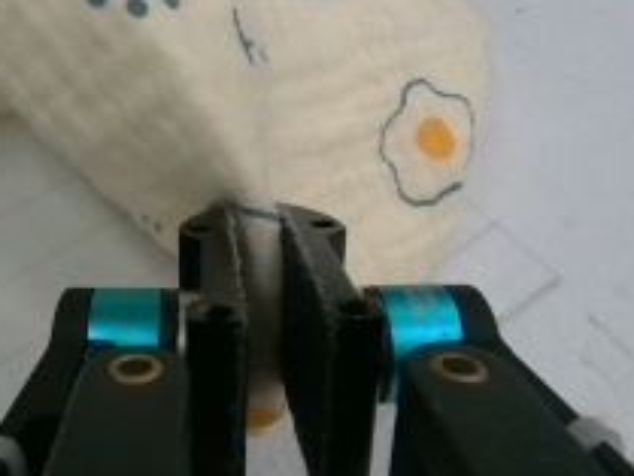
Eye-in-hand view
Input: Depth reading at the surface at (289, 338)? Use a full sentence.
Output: In camera coordinates, the surface at (289, 338) has a depth of 0.102 m.
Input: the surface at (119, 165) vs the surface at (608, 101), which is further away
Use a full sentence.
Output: Between the surface at (119, 165) and the surface at (608, 101), the one lying at greater depth is the surface at (608, 101).
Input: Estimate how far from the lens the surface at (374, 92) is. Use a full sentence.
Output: The depth at the surface at (374, 92) is 0.172 m.
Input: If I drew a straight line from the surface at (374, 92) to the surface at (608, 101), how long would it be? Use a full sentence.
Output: The Euclidean distance from the surface at (374, 92) to the surface at (608, 101) measures 0.076 m.
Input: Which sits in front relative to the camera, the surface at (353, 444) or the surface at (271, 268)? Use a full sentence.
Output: For the surface at (353, 444) versus the surface at (271, 268), closer to the camera is the surface at (353, 444).
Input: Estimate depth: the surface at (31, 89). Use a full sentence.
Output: The estimated depth of the surface at (31, 89) from the camera is 0.117 m.
